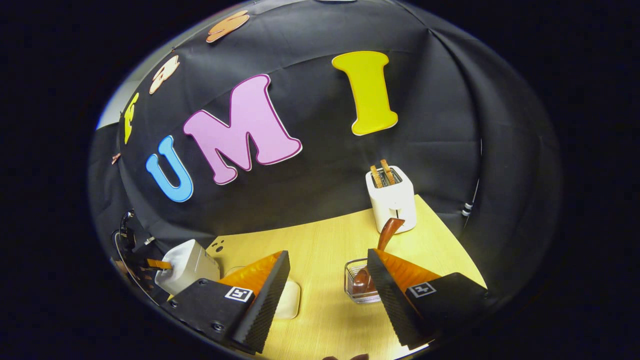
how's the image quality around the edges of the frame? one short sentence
The edges are black and the view is curved by the fisheye lens.
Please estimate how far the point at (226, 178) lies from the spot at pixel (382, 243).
~0.528 m
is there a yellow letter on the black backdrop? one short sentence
Yes, there's a yellow letter I on it.
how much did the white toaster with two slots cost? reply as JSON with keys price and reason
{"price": null, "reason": "can't tell the price from a photo"}
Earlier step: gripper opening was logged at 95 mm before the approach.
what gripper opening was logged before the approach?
95 mm
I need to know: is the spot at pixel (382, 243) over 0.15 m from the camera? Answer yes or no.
yes
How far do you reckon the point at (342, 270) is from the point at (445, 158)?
My estimate is 0.543 m.
